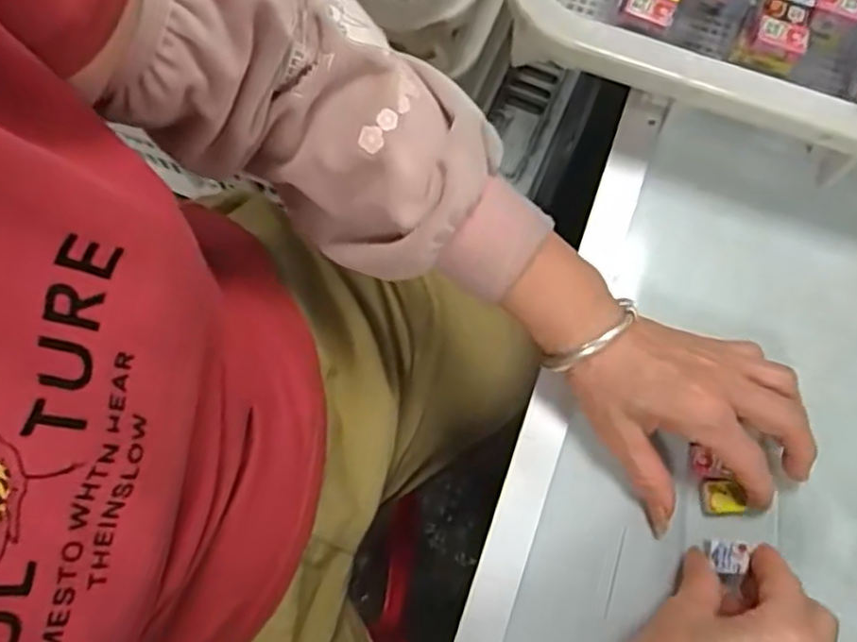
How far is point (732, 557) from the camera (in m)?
0.36
